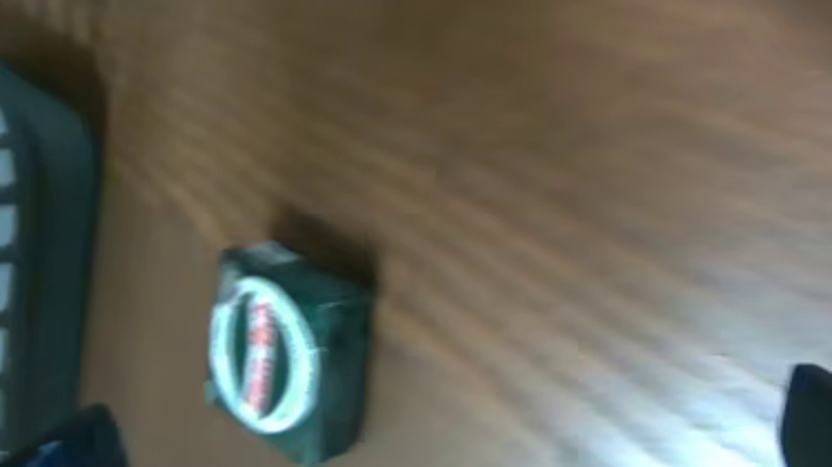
Splitting the photo down the middle, which half would be wrong to throw away if the round white logo near <265, 365> is needed, left or right? Left.
If the round white logo near <265, 365> gets towed away from the middle of the image, which side goes last, right or left? Right.
